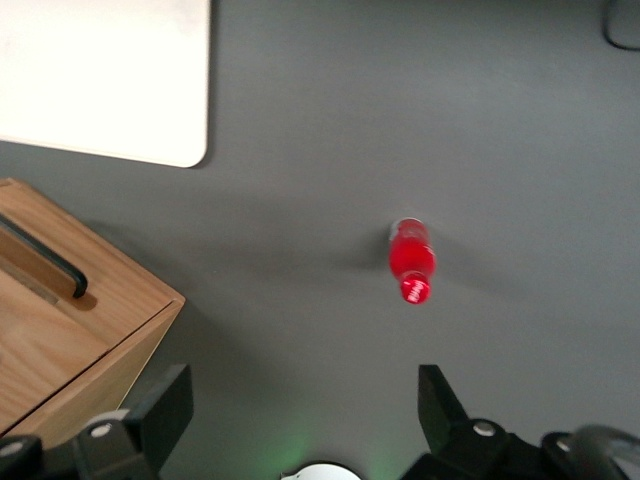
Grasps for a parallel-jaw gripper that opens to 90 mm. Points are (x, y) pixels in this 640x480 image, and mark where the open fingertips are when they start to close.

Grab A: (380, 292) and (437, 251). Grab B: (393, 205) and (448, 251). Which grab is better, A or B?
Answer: A

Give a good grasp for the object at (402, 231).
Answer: [[388, 277], [438, 270]]

